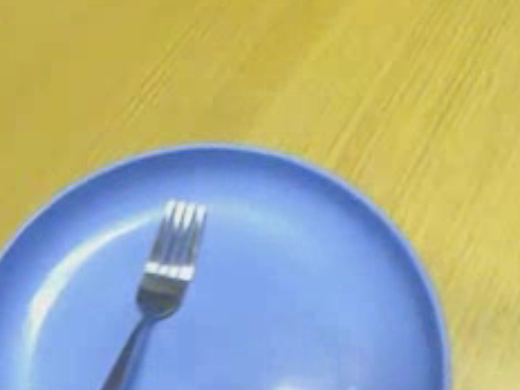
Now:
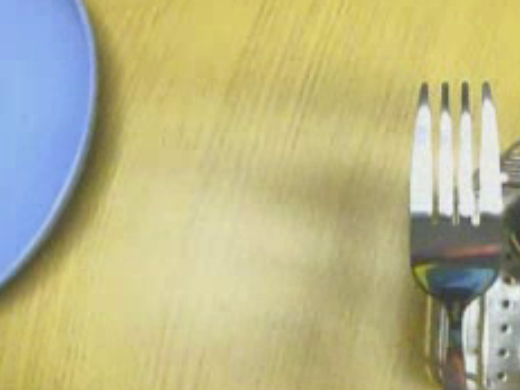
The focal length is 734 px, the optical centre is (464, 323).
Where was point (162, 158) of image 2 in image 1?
out of view
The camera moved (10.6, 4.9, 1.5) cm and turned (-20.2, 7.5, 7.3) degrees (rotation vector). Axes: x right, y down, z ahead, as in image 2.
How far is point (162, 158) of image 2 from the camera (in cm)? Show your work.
In image 1: out of view, so can't triangulate
Depth by eye ≈ 29.8 cm
